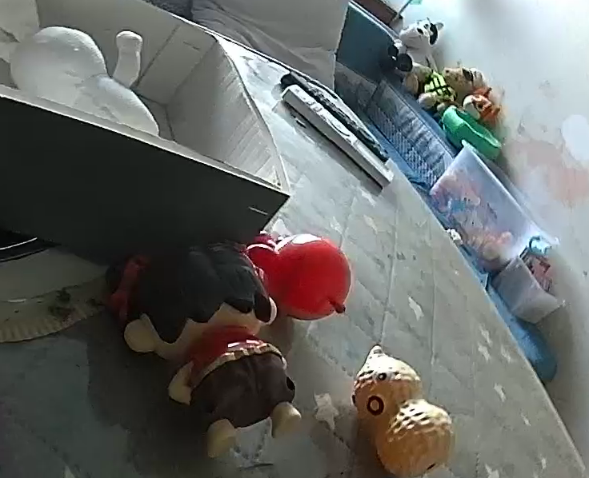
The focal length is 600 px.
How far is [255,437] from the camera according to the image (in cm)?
25.2

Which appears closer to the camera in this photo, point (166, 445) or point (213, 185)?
point (166, 445)

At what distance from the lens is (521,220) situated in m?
1.865

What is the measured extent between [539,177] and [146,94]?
2002mm

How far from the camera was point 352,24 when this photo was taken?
7.470 ft

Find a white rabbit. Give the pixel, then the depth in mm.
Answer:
(59,61), 293 mm

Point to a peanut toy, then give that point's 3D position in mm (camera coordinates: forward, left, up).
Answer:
[403, 416], at (291, -57, -88)

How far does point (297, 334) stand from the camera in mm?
332

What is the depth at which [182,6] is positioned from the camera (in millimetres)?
1896

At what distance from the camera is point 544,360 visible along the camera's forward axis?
180.7cm

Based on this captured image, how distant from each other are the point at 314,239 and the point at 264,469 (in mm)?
131

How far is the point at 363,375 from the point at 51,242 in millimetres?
173

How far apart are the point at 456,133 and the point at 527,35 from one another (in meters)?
0.603

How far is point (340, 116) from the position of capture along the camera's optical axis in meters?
0.713

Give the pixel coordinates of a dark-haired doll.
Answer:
(211, 332)

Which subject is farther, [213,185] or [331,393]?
[331,393]

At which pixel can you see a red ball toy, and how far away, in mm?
(311, 276), 316 mm

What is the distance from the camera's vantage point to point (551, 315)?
198.1 cm

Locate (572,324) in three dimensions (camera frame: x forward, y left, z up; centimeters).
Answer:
(192.0, -98.3, -24.6)

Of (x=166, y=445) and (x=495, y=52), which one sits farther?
(x=495, y=52)

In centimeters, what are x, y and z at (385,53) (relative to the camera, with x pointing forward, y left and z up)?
(242.8, -39.5, 79.6)
